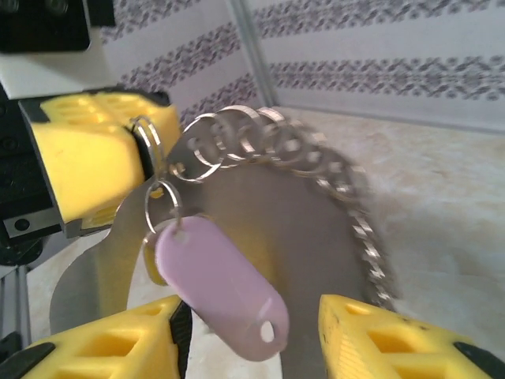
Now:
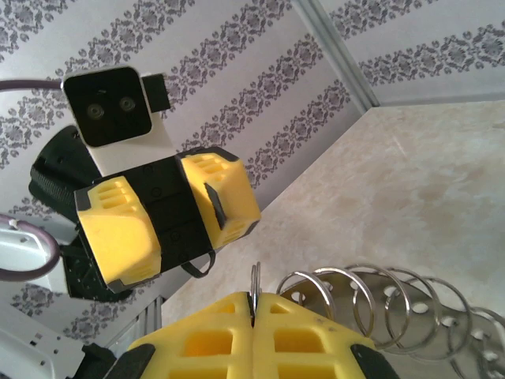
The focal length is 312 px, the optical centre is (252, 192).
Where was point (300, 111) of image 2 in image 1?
[211, 94]
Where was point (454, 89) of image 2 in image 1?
[340, 104]
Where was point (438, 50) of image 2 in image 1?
[335, 70]
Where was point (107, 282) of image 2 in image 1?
moved
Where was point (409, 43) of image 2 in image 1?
[314, 57]
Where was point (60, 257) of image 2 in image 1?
moved
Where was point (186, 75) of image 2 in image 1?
hidden
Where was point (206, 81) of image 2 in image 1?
[121, 36]
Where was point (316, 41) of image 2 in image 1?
[237, 32]
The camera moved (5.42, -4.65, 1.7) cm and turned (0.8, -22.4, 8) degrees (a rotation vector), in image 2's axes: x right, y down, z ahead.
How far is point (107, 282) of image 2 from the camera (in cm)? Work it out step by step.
In image 1: it moved, so can't triangulate
Depth by eye: about 13.0 cm
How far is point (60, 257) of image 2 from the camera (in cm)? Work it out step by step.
In image 1: it moved, so can't triangulate
Depth by eye: about 27.8 cm
